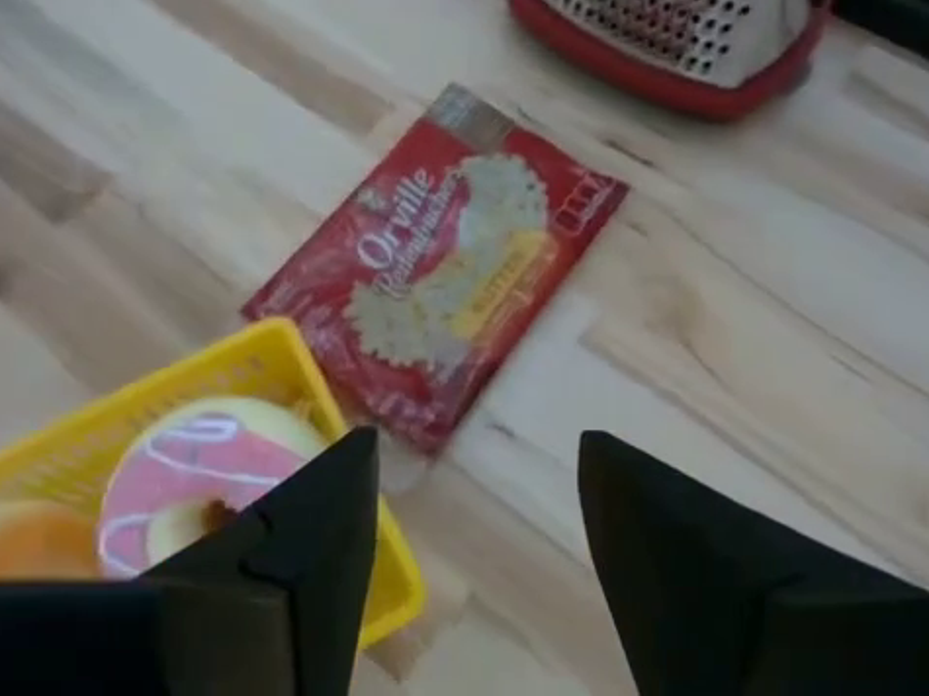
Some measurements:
In this picture, how far from the camera is the grater?
Roughly 28.8cm
The grater sits on which side of the fingers, left or right?
Right
I need to line up with the packet. How far sideways?
Left by 1.4cm
What is the remaining forward travel for the fingers to reach the packet?
Roughly 17.9cm
In the hand cam, gripper up or down to aim squarely at the grater?
Up
